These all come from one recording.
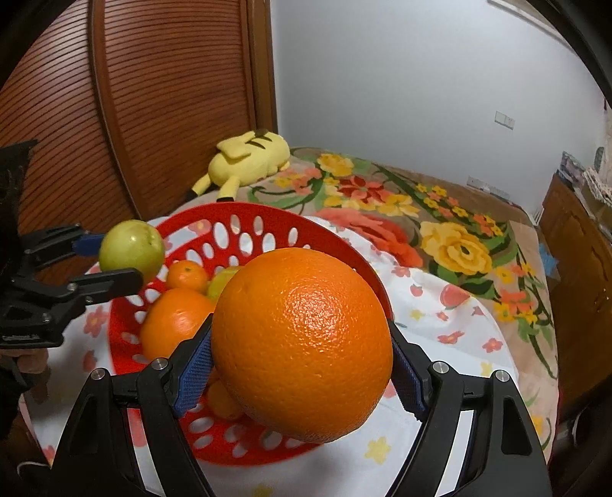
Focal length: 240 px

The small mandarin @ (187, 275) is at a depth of 20.7 cm.
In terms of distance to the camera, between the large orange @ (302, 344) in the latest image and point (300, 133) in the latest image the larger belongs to point (300, 133) in the latest image.
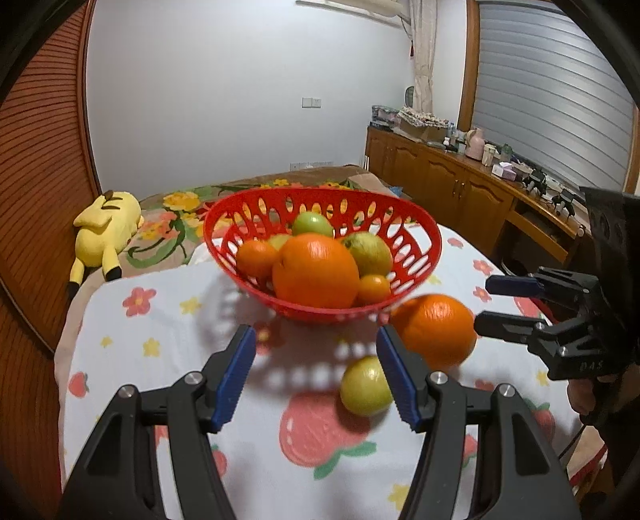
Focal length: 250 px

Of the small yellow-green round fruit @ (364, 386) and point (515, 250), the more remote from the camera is point (515, 250).
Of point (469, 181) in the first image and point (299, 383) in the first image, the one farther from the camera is point (469, 181) in the first image.
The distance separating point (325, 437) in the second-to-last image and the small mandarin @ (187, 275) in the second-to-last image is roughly 18.7 cm.
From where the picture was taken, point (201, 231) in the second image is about 90.8 cm away.
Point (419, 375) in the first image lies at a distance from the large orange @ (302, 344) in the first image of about 4.3 cm.
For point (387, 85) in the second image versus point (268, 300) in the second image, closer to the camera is point (268, 300) in the second image.
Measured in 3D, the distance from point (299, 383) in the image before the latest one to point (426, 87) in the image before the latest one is 192.7 cm.
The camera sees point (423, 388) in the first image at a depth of 6.2 cm.
